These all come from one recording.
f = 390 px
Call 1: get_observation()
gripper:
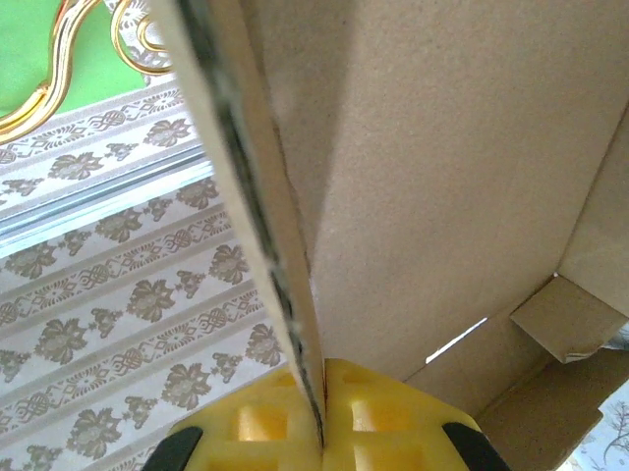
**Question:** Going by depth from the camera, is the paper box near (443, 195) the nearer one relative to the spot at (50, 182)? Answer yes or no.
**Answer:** yes

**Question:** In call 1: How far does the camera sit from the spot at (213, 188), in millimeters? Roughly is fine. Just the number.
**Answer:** 654

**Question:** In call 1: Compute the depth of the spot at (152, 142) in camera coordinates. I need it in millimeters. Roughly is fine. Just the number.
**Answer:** 571

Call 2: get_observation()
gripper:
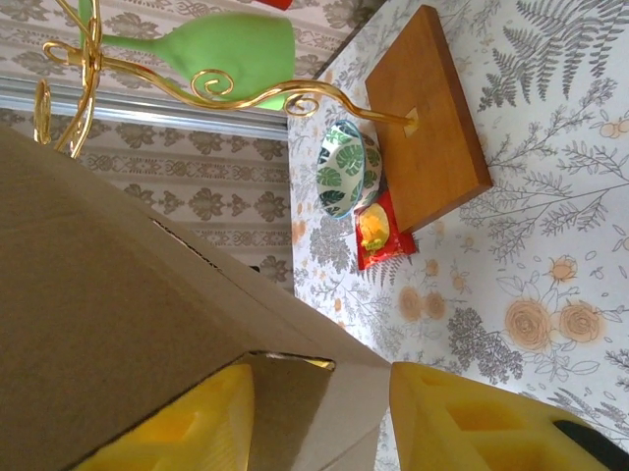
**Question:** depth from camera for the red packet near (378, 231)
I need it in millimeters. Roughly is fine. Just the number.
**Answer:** 469

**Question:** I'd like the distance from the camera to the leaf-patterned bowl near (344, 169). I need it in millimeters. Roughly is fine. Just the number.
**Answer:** 532

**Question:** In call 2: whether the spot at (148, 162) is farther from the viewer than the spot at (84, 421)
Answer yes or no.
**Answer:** yes

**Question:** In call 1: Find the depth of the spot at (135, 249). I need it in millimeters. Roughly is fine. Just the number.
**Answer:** 611

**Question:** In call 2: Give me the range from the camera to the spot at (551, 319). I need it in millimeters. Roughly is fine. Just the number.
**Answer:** 288

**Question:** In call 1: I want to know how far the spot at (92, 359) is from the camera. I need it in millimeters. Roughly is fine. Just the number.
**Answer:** 562

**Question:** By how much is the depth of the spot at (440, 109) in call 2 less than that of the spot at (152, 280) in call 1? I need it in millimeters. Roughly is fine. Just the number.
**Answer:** 231

